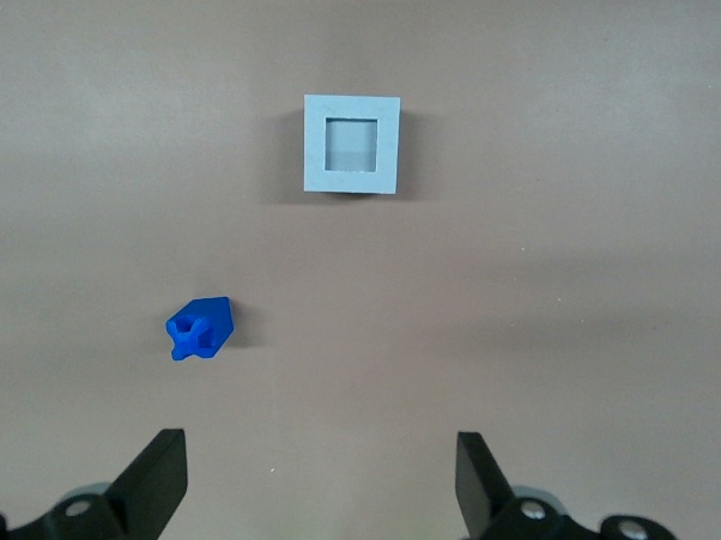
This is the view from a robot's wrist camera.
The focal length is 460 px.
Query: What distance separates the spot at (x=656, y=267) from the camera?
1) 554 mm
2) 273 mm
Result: 1) 554 mm
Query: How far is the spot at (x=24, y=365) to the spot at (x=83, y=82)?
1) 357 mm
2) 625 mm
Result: 1) 357 mm
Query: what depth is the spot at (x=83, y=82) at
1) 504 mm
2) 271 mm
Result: 1) 504 mm
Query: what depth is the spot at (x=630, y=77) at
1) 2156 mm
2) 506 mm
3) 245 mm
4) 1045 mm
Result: 2) 506 mm
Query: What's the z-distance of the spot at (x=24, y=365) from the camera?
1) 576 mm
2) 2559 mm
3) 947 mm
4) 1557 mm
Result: 1) 576 mm
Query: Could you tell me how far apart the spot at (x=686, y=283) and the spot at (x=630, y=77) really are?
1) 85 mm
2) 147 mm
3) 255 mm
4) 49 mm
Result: 3) 255 mm
